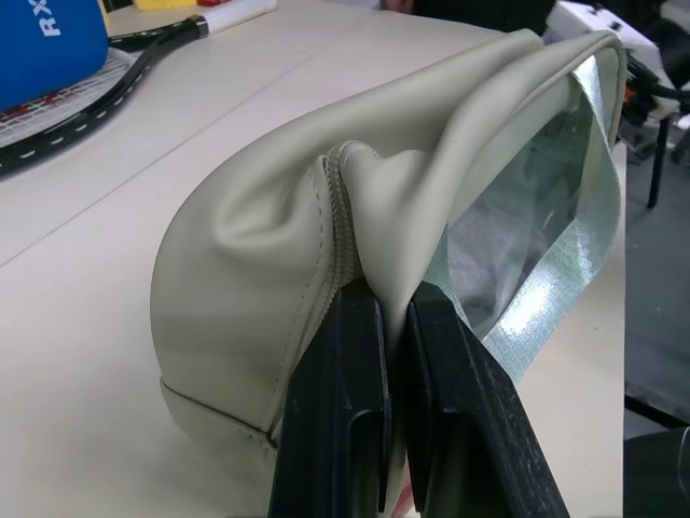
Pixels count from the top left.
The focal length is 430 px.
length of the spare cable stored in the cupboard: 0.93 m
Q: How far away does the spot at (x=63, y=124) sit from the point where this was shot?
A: 375 millimeters.
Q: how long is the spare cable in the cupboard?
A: 0.93 m
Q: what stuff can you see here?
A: a pouch, a racket, a blue object, a table and gripper jaws
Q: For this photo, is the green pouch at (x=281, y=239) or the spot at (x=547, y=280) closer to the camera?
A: The green pouch at (x=281, y=239).
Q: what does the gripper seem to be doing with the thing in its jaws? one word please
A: grasping
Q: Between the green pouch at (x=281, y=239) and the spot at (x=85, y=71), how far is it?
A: 482 millimeters.
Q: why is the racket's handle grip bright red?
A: it isn't, the grip is white
